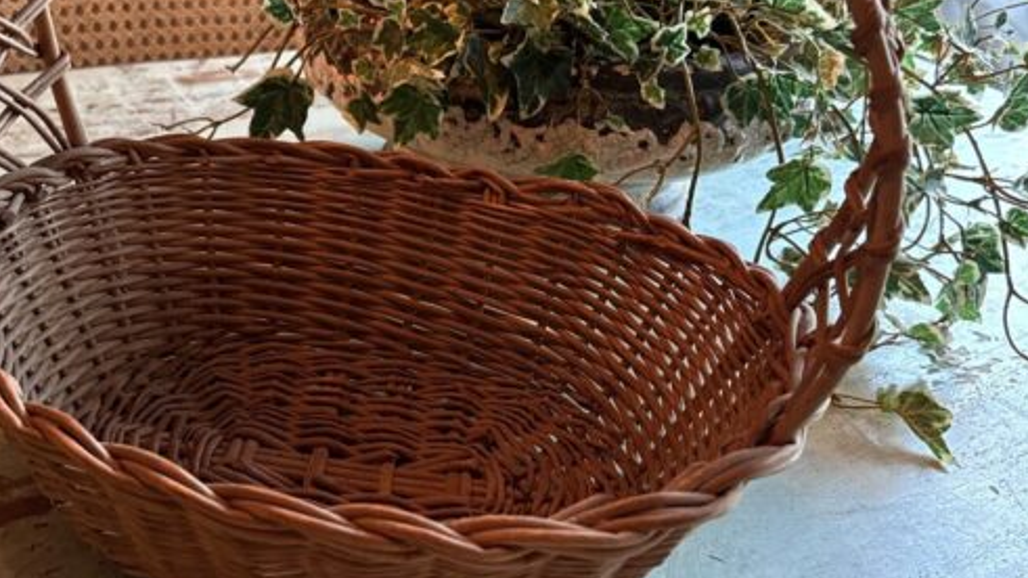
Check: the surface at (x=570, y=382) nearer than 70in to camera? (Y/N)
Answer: Y.
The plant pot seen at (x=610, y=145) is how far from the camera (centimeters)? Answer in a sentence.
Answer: The distance from the camera to the plant pot seen at (x=610, y=145) is 82.8cm.
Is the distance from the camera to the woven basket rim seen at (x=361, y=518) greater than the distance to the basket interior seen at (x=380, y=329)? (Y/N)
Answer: N.
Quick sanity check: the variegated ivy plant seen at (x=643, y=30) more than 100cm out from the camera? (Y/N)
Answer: N.
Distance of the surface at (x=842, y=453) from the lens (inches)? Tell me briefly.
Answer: The camera is separated from the surface at (x=842, y=453) by 30.7in.
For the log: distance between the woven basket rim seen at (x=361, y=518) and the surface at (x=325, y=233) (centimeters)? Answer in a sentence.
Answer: Taking depth into account, the woven basket rim seen at (x=361, y=518) and the surface at (x=325, y=233) are 28.6cm apart.
